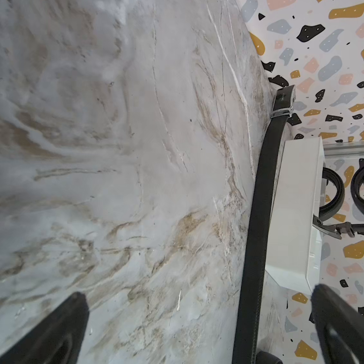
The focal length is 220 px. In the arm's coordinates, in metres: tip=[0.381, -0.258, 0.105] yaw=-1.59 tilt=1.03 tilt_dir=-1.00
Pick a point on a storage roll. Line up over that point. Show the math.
Storage roll: at (265, 213)
Where the gripper would land: (85, 261)
Error right in the picture ≈ 0.293 m
Error up in the picture ≈ 0.004 m
Picture right, in the arm's axes = (cos(yaw), sin(yaw)) = (cos(-1.59), sin(-1.59)) = (-0.019, -1.000)
Picture up, in the arm's axes = (-sin(yaw), cos(yaw)) = (1.000, -0.019)
Move = error right · picture right + error up · picture up = 0.293 · (-0.019, -1.000) + 0.004 · (1.000, -0.019) = (-0.002, -0.293) m
New position = tip + move = (0.381, -0.258) + (-0.002, -0.293) = (0.379, -0.551) m
Distance to move = √((-0.002)² + (-0.293)²) = 0.293 m
Lined up before moving (within 0.02 m)? 0.293 ≥ 0.02, so no
